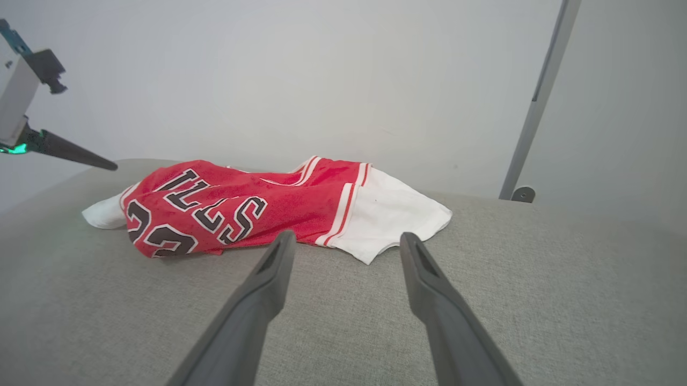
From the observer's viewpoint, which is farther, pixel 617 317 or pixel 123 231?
pixel 123 231

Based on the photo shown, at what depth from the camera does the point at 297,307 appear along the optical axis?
0.235 meters

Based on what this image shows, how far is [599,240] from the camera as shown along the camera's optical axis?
11.82 inches

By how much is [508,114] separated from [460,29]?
0.175 metres

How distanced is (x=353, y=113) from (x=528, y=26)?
322 mm

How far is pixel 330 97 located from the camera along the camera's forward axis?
21.60 inches

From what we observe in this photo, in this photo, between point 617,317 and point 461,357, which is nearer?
point 461,357

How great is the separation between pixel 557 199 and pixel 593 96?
23.4 centimetres

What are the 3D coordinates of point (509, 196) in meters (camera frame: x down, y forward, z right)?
(0.011, 0.606, 0.383)

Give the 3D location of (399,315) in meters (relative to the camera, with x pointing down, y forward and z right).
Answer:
(0.105, 0.225, 0.048)

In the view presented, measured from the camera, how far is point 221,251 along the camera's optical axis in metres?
0.291

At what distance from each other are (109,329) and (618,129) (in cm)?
81.5

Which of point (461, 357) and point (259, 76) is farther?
point (259, 76)

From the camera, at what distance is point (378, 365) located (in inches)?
7.66

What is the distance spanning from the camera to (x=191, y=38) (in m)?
0.551

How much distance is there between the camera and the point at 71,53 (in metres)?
0.637

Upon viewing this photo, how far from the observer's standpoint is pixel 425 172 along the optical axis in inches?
22.94

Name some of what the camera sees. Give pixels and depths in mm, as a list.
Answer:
- slanting grey pole [537,102]: 476 mm
- pale wall [269,80]: 560 mm
